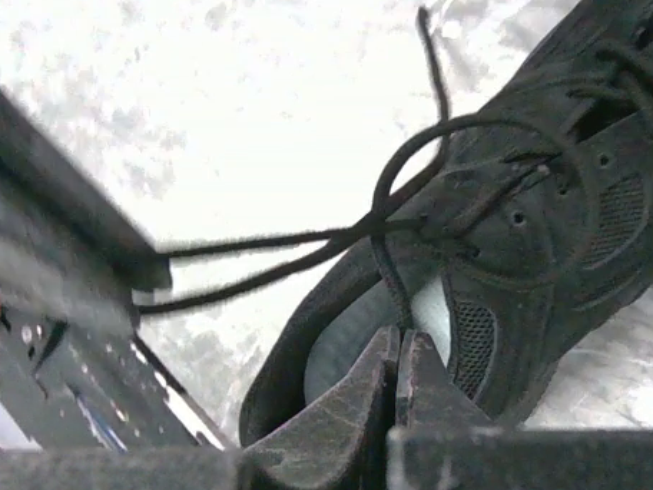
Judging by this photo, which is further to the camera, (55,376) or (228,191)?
(55,376)

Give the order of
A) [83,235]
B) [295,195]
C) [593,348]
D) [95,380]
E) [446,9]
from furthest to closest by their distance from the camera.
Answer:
[95,380] → [295,195] → [446,9] → [593,348] → [83,235]

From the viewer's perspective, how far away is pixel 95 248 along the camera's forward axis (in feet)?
0.37

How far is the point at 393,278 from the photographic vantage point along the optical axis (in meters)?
0.18

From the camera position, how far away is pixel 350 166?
320 millimetres

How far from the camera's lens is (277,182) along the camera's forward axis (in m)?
0.35

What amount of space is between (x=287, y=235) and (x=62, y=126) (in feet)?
0.70

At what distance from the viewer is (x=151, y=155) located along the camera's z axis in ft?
1.34

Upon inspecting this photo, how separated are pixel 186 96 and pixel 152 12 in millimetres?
62

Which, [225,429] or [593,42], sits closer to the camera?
[593,42]

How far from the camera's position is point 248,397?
0.724 feet

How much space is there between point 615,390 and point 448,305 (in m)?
0.11

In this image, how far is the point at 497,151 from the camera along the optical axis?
18.5cm

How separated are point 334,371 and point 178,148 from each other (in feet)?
0.74

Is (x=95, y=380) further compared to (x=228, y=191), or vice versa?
(x=95, y=380)

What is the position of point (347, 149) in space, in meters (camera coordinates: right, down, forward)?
(0.012, -0.048, 0.321)

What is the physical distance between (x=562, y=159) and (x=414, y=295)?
0.06m

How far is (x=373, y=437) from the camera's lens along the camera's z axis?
8.5 centimetres

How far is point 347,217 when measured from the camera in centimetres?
32.1

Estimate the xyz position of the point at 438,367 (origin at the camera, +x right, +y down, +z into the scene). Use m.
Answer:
(0.021, 0.022, 0.111)

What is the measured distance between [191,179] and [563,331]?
0.26 meters

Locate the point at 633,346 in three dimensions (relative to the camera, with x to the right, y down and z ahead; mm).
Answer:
(125, 41, 236)

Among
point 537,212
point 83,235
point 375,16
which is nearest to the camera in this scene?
point 83,235
